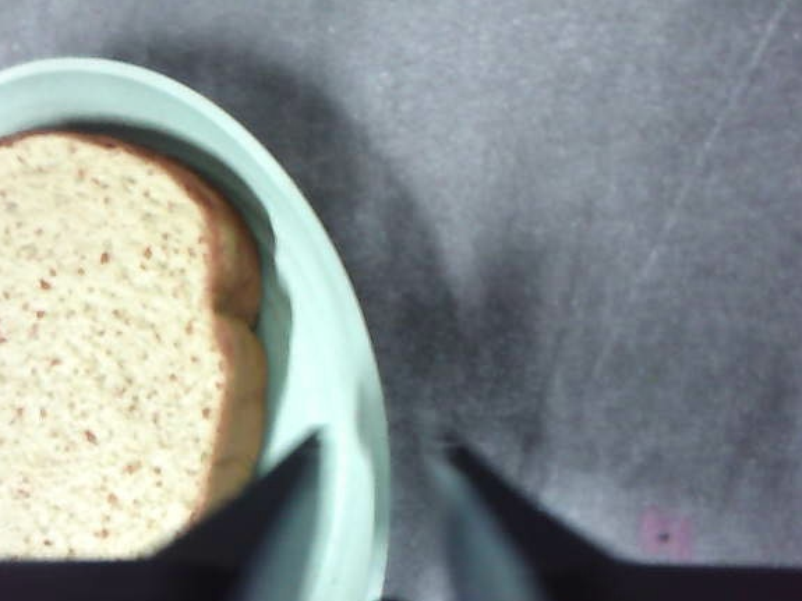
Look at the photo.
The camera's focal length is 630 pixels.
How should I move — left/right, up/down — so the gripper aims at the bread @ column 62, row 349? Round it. left 3in, up 0in
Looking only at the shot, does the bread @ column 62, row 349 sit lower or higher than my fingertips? higher
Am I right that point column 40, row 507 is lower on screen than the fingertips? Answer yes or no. yes
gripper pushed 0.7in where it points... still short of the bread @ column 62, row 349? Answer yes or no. yes
